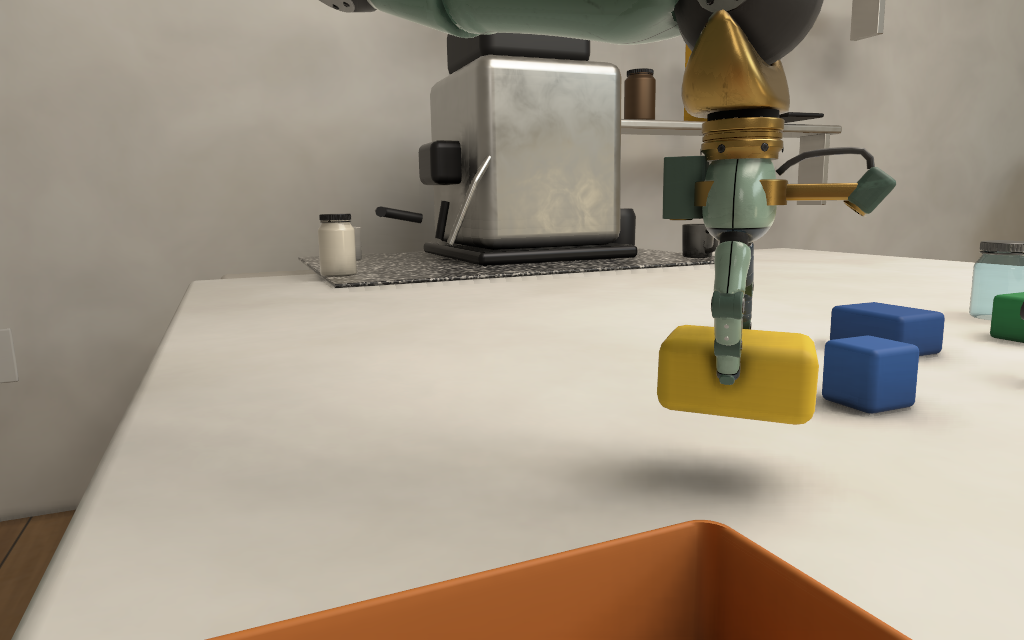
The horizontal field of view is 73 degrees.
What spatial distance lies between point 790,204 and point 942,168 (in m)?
0.919

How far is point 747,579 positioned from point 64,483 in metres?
2.347

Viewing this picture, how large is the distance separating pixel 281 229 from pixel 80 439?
853 mm

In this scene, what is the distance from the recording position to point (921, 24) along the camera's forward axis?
302.8 cm

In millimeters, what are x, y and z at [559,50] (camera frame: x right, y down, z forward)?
(110, -623, 1588)

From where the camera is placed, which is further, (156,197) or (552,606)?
(156,197)

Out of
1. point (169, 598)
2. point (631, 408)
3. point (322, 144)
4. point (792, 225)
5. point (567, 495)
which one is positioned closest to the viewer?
point (169, 598)

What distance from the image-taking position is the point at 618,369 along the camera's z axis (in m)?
0.602

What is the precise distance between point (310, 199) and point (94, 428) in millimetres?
937

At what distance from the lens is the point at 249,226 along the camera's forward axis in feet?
6.947

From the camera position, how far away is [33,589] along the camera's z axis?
1628 millimetres

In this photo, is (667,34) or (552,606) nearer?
(552,606)

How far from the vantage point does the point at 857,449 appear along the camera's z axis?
40.3 centimetres

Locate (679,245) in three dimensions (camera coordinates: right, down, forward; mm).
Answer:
(665, -296, 2725)

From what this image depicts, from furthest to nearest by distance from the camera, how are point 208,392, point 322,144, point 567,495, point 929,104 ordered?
point 929,104
point 322,144
point 208,392
point 567,495

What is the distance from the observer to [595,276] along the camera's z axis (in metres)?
1.324

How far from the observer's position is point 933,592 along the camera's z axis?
0.846ft

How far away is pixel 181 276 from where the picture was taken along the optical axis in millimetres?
2067

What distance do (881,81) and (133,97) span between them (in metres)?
2.908

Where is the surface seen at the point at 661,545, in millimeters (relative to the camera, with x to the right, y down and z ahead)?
(42, 64, 195)

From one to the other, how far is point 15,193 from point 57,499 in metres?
0.891

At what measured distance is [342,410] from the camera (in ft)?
1.635

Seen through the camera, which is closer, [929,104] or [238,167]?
[238,167]
